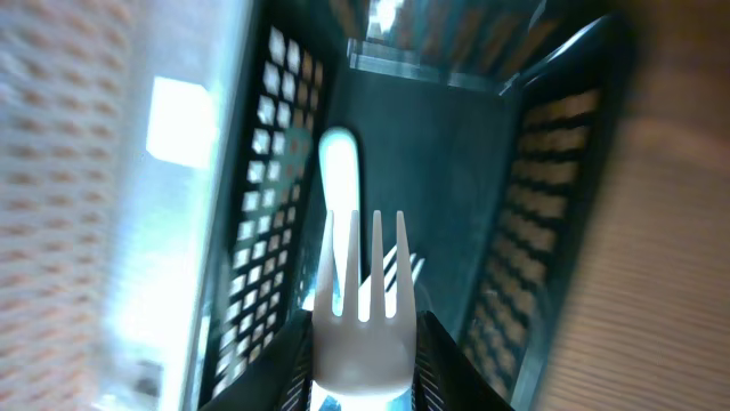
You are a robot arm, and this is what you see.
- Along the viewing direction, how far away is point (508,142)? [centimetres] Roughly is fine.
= 19
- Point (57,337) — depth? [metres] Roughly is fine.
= 0.22
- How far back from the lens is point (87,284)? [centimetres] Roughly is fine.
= 23
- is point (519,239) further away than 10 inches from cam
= Nope
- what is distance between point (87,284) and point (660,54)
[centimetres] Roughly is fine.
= 34
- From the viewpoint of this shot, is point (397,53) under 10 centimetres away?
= Nope
